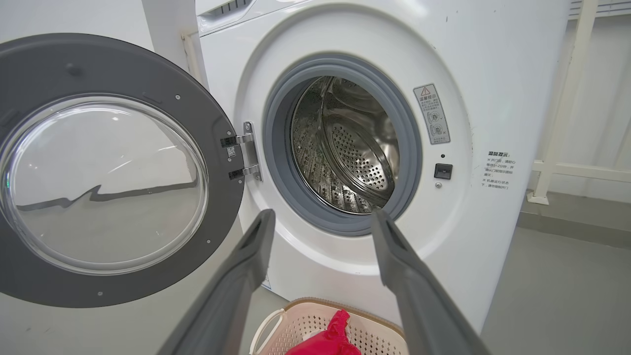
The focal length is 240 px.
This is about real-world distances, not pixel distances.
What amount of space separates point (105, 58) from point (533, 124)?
1.948 feet

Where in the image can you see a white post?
[562,109]

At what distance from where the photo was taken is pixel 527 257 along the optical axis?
0.847m

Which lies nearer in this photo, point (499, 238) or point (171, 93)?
point (499, 238)

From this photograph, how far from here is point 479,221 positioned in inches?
13.02

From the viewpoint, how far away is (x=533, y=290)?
72.0 centimetres

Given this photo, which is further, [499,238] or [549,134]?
[549,134]

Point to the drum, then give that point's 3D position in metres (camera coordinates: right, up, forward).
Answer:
(354, 147), at (0.132, 0.167, 0.806)

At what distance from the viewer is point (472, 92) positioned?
0.282 metres

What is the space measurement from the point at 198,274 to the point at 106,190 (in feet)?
1.860

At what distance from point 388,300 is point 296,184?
0.331 metres

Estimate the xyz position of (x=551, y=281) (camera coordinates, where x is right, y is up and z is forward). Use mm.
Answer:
(762, -269, 746)

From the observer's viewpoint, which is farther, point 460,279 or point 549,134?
point 549,134

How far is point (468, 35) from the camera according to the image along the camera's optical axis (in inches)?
10.38

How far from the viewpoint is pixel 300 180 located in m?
0.623

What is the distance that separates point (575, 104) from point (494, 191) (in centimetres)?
108.2

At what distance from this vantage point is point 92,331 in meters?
0.673

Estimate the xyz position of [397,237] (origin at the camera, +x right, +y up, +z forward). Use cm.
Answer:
(3.0, -1.5, 8.9)

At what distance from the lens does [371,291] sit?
50.0cm
